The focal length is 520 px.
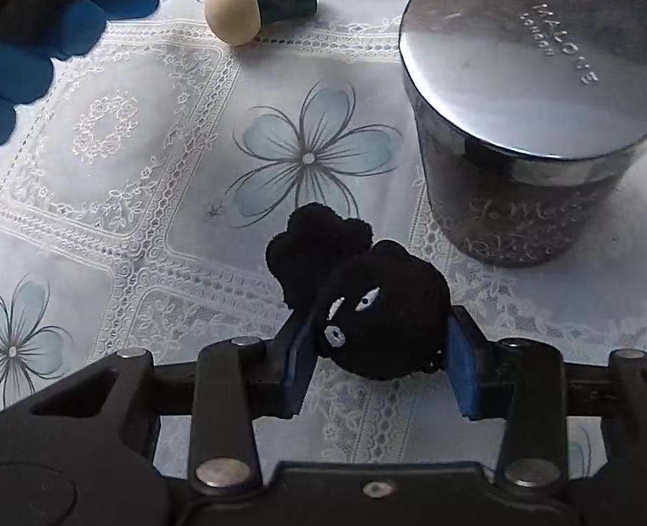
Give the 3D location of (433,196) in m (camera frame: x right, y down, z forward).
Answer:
(0.039, -0.023, 0.184)

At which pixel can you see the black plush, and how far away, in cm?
(375, 311), 12.8 cm

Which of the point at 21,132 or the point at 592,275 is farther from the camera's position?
the point at 21,132

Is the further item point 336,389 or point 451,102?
point 336,389

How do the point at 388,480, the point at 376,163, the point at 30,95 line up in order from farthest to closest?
the point at 376,163 > the point at 30,95 > the point at 388,480

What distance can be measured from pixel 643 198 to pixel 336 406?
152 mm

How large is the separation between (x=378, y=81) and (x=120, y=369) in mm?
194

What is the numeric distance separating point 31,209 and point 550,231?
26.0 centimetres

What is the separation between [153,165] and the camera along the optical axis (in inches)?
9.89

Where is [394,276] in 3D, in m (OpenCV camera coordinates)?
(0.017, 0.003, 0.128)

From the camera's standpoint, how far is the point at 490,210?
0.500 ft

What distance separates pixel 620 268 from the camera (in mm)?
185

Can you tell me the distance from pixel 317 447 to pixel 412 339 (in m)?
0.084

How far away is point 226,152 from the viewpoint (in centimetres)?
24.4

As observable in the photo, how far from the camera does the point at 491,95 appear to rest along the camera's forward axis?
0.119 meters

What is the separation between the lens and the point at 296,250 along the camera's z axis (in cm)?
14.3

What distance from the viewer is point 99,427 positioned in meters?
0.068

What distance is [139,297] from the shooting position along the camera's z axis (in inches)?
9.00
